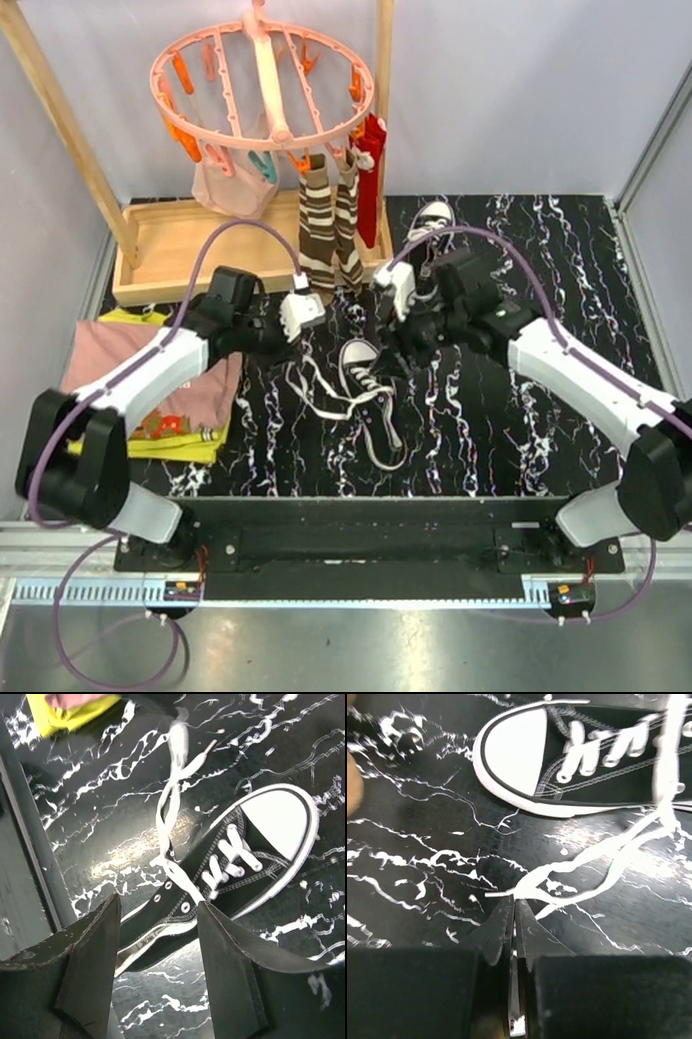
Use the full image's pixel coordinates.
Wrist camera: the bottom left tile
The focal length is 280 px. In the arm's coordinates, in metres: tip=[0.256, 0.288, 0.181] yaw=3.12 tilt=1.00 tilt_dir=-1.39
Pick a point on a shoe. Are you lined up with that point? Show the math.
Shoe: at (263, 860)
Spot straight below the gripper: (192, 902)
Offset right in the image: about 0.062 m
Offset up in the image: about 0.038 m
Image right, in the arm's axes = (cos(yaw), sin(yaw)) = (cos(3.12), sin(3.12)) = (-1.000, 0.022)
Image up, in the arm's axes = (-sin(yaw), cos(yaw)) = (-0.022, -1.000)
Move = offset right * image right + offset up * image up = 0.062 * (-1.000, 0.022) + 0.038 * (-0.022, -1.000) = (-0.063, -0.037) m
New position = tip + move = (0.256, 0.288) + (-0.063, -0.037) = (0.193, 0.251) m
Length of the move = sqrt((-0.063)^2 + (-0.037)^2) = 0.073 m
Lined up (within 0.02 m)? 0.073 >= 0.02, so no
